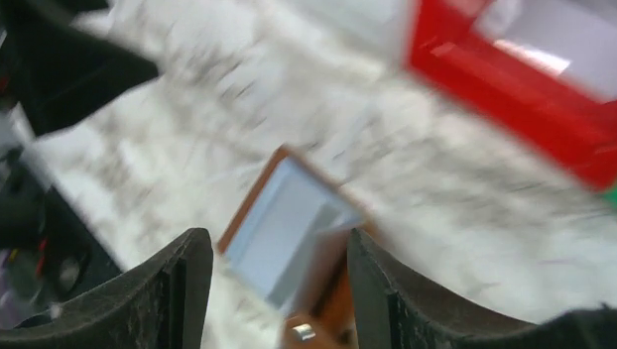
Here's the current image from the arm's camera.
Which is nearest the camera out of pixel column 40, row 153 and pixel column 537, row 287? pixel column 537, row 287
I'd like the distance from the camera to pixel column 610, row 10. (Unit: millimetres) 226
I'm wondering how far pixel column 553, row 87 is from pixel column 610, row 10. (Unit: millimetres) 46
Of the two, pixel column 296, row 28 and pixel column 553, row 87, which is closest to the camera? pixel column 553, row 87
